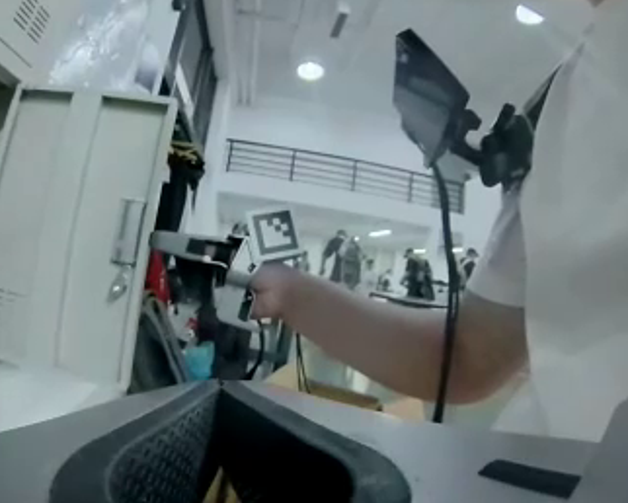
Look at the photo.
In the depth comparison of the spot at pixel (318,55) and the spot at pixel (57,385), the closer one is the spot at pixel (57,385).
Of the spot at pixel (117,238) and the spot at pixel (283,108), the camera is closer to the spot at pixel (117,238).
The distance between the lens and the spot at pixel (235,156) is 5.68 meters.
